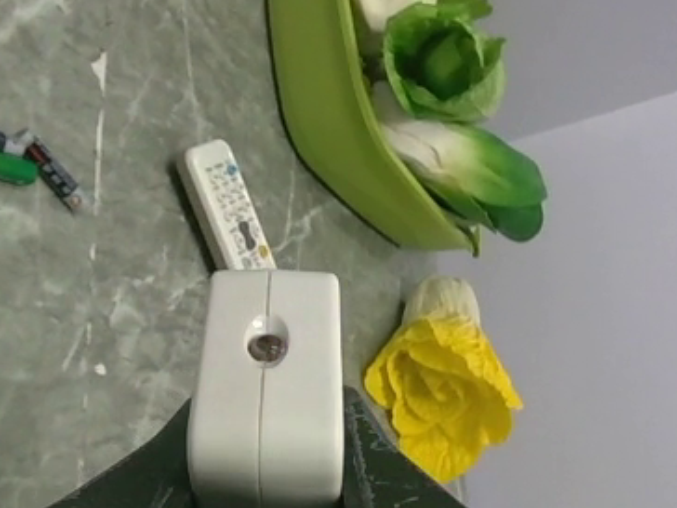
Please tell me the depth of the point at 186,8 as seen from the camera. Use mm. Roughly 494 mm
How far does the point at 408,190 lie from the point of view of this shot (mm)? Roughly 612 mm
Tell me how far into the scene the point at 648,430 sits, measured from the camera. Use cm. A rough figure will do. Roughly 79 cm
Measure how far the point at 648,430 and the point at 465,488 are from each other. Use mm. Roughly 210 mm
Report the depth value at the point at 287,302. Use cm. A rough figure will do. Roughly 11 cm
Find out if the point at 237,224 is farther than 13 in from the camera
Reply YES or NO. YES
